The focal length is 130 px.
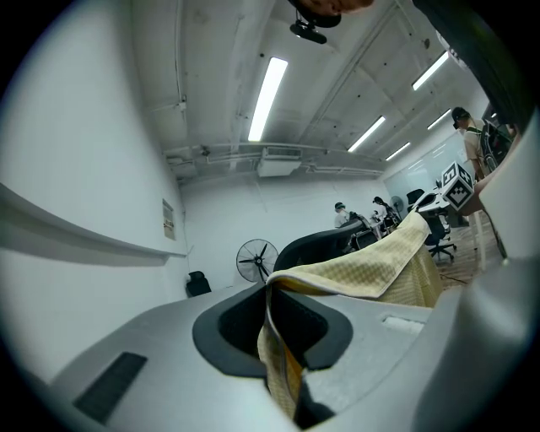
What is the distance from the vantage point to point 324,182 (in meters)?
4.03

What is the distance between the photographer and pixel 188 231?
2.30 metres

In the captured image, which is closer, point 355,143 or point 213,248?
point 213,248

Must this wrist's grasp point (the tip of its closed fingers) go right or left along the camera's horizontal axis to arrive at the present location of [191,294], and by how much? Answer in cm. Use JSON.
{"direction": "left", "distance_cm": 133.3}

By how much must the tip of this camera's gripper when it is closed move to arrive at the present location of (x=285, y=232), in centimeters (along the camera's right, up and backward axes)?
(35.5, -33.3, -288.2)

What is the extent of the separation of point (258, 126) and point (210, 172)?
1.67 meters

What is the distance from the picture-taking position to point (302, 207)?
11.119 feet

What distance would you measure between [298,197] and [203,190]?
2404 millimetres

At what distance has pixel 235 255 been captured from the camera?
97.10 inches

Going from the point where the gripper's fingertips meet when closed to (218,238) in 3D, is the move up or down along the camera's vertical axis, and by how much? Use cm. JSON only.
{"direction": "down", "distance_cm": 39.6}

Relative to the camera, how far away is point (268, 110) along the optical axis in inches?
56.06

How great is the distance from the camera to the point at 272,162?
105.90 inches

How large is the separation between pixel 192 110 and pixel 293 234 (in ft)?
10.29

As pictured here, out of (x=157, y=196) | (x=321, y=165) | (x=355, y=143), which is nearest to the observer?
(x=157, y=196)

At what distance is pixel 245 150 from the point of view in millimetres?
2576

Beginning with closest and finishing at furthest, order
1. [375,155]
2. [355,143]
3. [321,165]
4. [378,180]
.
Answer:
1. [355,143]
2. [321,165]
3. [375,155]
4. [378,180]

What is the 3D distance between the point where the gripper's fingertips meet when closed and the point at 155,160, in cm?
221.0

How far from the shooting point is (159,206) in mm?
1402

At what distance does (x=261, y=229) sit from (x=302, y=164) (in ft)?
6.43

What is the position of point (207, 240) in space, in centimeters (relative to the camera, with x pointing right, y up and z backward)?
(-123.8, -47.6, -238.0)

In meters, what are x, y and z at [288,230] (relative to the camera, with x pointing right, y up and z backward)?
(0.449, -0.351, -3.032)

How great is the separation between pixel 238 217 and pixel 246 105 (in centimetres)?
216.3

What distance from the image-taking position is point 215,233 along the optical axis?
2.48 m

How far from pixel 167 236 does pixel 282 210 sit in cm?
244.1

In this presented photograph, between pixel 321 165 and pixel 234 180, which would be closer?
pixel 234 180

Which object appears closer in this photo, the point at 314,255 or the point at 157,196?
the point at 314,255

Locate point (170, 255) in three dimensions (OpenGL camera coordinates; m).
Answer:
(-1.469, -0.579, -1.573)
